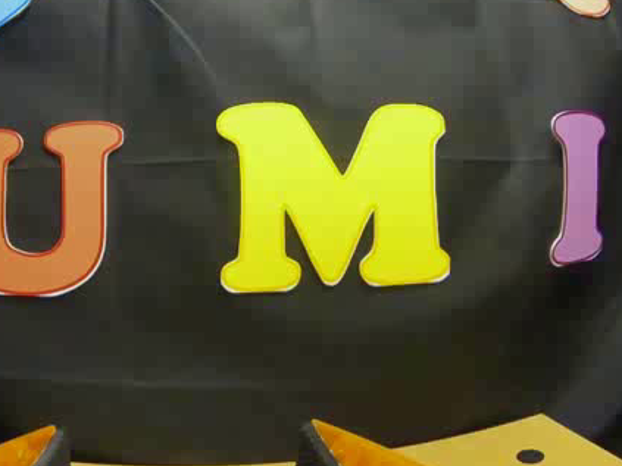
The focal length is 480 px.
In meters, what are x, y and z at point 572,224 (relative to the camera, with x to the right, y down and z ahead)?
(0.470, -0.018, 0.743)

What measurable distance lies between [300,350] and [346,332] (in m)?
0.07

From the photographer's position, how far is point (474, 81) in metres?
0.71

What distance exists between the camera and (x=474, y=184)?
0.71m

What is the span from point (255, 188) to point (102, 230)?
8.93 inches

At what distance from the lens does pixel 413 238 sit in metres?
0.69

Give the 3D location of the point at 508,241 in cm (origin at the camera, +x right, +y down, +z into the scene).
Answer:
(32.8, 1.5, 73.0)

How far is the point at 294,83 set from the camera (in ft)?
2.17

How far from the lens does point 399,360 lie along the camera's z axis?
708 mm

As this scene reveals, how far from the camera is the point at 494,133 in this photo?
0.72 metres

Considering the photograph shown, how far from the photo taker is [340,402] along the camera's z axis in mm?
696

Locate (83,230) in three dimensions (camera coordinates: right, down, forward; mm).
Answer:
(-319, -5, 607)

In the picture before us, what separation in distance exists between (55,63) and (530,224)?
81.6 centimetres

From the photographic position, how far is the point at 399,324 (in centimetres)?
70.5

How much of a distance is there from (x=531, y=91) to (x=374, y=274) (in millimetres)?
463

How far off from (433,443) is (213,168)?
0.64 meters

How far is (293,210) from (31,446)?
56.4 centimetres

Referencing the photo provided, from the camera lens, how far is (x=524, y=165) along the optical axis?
0.73m
